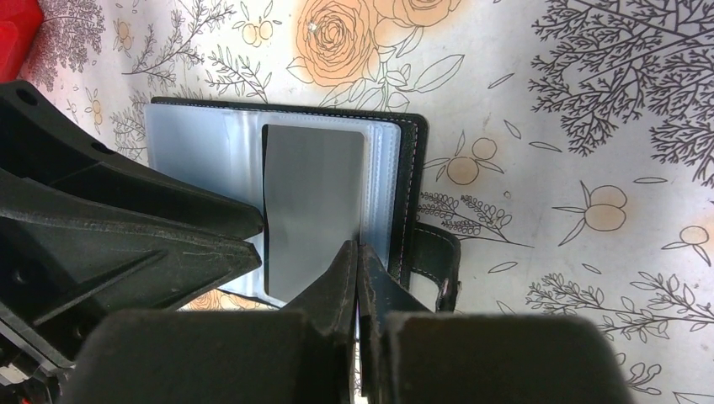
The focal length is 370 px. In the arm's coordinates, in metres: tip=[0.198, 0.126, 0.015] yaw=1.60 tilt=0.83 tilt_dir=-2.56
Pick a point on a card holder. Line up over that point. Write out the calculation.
Card holder: pixel (423, 248)
Spot straight below the gripper: (372, 243)
Error right in the picture: about 0.024 m
Error up in the picture: about 0.002 m
Picture right, in the arm's axes = (cos(yaw), sin(yaw)) = (cos(1.60), sin(1.60)) = (-0.029, 1.000)
Picture up, in the arm's axes = (-sin(yaw), cos(yaw)) = (-1.000, -0.029)
Move = error right * picture right + error up * picture up = 0.024 * (-0.029, 1.000) + 0.002 * (-1.000, -0.029) = (-0.003, 0.024) m
Goal = tip + move = (0.198, 0.126) + (-0.003, 0.024) = (0.195, 0.150) m
Distance to move = sqrt((-0.003)^2 + 0.024^2) = 0.024 m
Lined up to begin with (within 0.02 m)? 0.024 >= 0.02, so no
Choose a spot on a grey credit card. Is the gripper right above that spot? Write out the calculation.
Grey credit card: pixel (313, 157)
Spot straight below the gripper: (372, 243)
Error right in the picture: about -0.024 m
Error up in the picture: about 0.038 m
Picture right, in the arm's axes = (cos(yaw), sin(yaw)) = (cos(1.60), sin(1.60)) = (-0.029, 1.000)
Picture up, in the arm's axes = (-sin(yaw), cos(yaw)) = (-1.000, -0.029)
Move = error right * picture right + error up * picture up = -0.024 * (-0.029, 1.000) + 0.038 * (-1.000, -0.029) = (-0.037, -0.025) m
Goal = tip + move = (0.198, 0.126) + (-0.037, -0.025) = (0.161, 0.101) m
Distance to move = sqrt((-0.037)^2 + (-0.025)^2) = 0.045 m
Lined up (within 0.02 m)? 0.045 >= 0.02, so no
